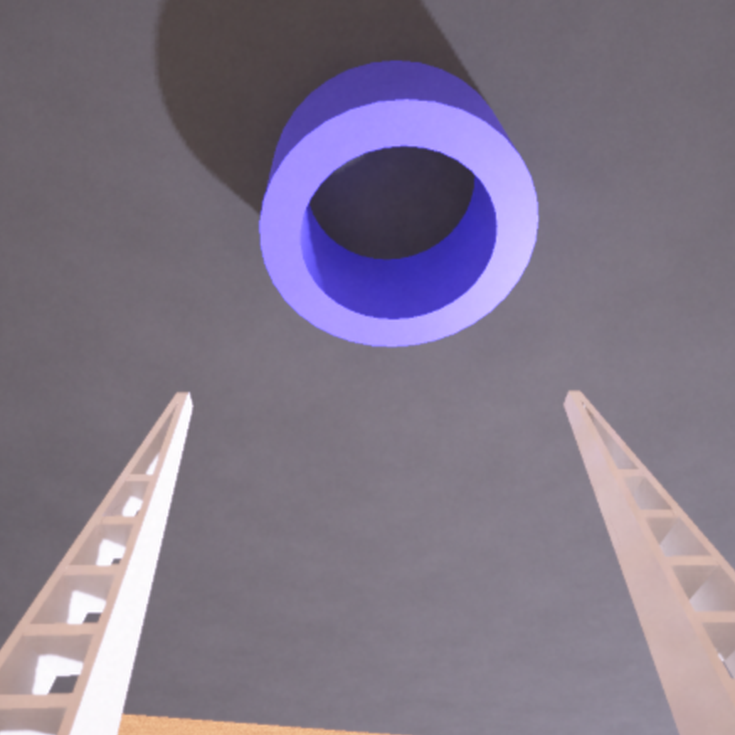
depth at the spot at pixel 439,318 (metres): 0.243
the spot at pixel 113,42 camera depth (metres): 0.207
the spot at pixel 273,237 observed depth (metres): 0.213
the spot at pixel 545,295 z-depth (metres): 0.295
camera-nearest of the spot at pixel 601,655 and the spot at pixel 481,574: spot at pixel 481,574
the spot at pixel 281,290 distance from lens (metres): 0.230
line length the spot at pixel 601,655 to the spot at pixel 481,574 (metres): 0.237
